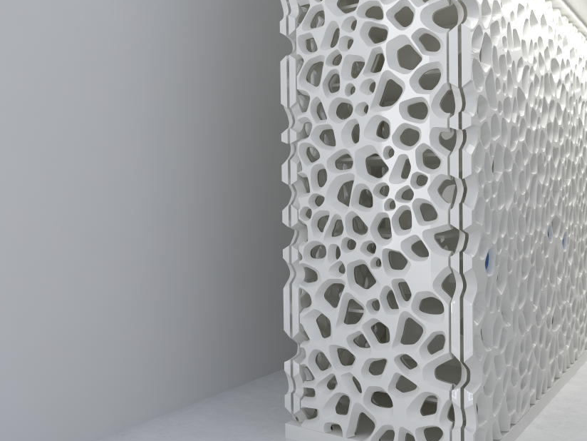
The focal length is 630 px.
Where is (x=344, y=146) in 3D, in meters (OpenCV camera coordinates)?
(0.31, -0.45, 3.90)

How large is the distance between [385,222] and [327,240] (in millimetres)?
927

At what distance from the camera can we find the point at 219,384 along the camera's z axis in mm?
5210

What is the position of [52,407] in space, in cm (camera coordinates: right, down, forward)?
(-150, 116, 389)

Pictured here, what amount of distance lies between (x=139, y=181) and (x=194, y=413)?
5.82ft

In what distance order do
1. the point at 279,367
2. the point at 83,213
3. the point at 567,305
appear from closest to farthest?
the point at 83,213
the point at 567,305
the point at 279,367

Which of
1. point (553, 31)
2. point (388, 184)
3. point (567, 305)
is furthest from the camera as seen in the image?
point (567, 305)

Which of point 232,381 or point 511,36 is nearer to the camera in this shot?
point 511,36

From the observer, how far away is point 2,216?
3.60 m

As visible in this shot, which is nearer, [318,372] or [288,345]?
[318,372]

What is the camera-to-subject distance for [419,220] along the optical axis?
3.66m

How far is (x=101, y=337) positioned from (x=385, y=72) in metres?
2.51

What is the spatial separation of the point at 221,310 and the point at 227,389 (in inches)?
26.4

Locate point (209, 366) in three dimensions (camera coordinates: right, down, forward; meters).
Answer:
(-0.68, 1.18, 5.10)

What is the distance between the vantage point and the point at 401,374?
374 cm

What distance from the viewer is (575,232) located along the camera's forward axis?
5.81 m

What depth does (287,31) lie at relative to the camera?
418cm

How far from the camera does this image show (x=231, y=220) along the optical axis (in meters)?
5.32

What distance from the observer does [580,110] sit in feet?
19.6

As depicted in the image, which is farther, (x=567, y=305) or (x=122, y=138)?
(x=567, y=305)

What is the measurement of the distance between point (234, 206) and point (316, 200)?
1.41m

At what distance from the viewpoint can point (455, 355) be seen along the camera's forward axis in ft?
11.6

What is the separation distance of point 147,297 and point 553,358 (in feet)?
10.5
